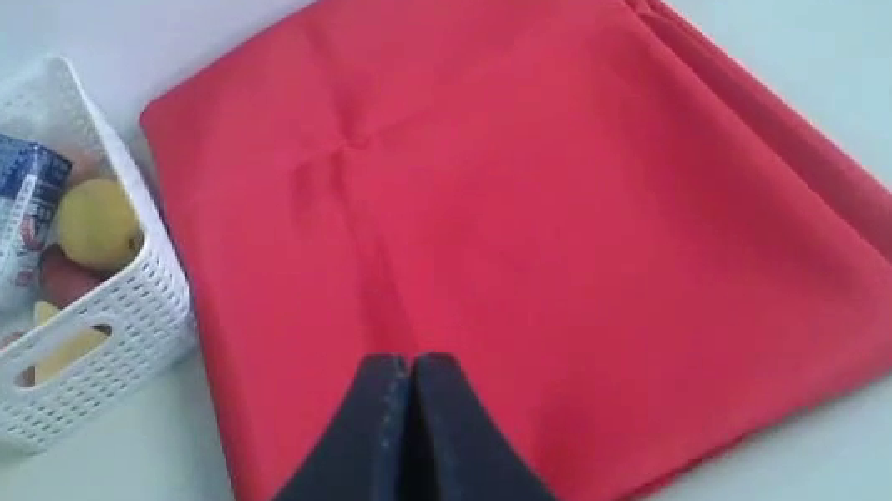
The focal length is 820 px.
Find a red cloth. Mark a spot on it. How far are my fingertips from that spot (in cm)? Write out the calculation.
Where the fingertips would meet: at (415, 419), depth ~ 12.0 cm
Red cloth: at (542, 186), depth ~ 45.9 cm
Ahead = object depth - fingertip depth = 45.9 - 12.0 = 33.9 cm
Right of the fingertips ~ 7.5 cm
Down from the fingertips ~ -3.5 cm
Straight-line distance = sqrt(ahead**2 + right**2 + down**2) = sqrt(33.9**2 + 7.5**2 + (-3.5)**2) = 34.9 cm
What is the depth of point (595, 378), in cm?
38.5
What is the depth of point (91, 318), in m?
0.405
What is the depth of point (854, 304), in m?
0.361
